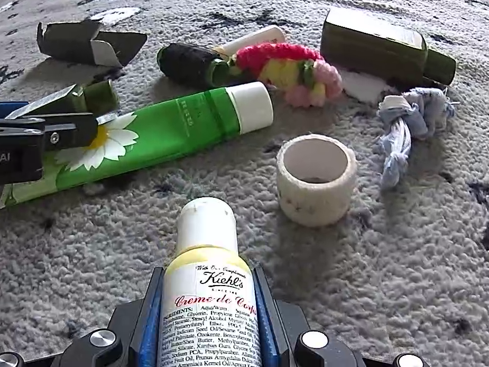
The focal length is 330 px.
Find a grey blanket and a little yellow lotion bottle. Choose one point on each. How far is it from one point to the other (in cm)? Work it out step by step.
Grey blanket: pixel (444, 300), depth ≈ 10.1 cm
Little yellow lotion bottle: pixel (211, 327), depth ≈ 8.1 cm
Difference across the image ≈ 9.5 cm
Depth difference = 10.1 − 8.1 = 2.0 cm
Distance = √(difference across the image² + depth difference²) = √(9.5² + 2.0²) = 9.7 cm
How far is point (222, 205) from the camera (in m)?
0.124
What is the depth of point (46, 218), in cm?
15.8
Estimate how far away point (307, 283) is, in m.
0.118
